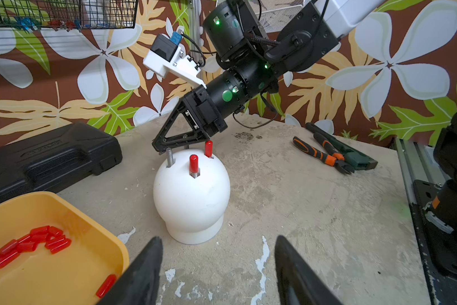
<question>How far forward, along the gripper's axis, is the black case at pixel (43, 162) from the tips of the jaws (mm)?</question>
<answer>around 242 millimeters</answer>
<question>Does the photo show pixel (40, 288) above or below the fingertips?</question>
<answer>below</answer>
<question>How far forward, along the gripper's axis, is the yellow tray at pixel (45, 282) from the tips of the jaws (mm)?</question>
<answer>around 76 millimeters</answer>
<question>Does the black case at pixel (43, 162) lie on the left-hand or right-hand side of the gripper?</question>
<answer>left</answer>
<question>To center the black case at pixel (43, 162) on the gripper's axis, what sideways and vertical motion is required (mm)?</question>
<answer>338 millimeters to the left, 110 millimeters down</answer>
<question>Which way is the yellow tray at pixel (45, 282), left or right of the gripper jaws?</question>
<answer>left</answer>
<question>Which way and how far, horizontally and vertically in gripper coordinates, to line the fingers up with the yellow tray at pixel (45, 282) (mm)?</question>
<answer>223 millimeters to the left, 172 millimeters down</answer>
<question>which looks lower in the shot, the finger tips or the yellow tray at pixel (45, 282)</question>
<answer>the yellow tray at pixel (45, 282)</answer>
